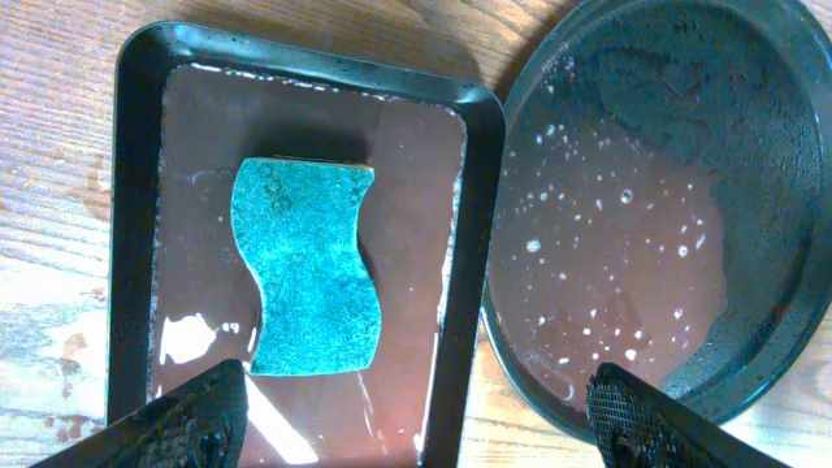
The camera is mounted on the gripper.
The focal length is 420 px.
Input: which way to nudge the arm for the green sponge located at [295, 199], left or right
Output: left
Input: After going 7.1 cm forward, am I still short of the green sponge?
Output: yes
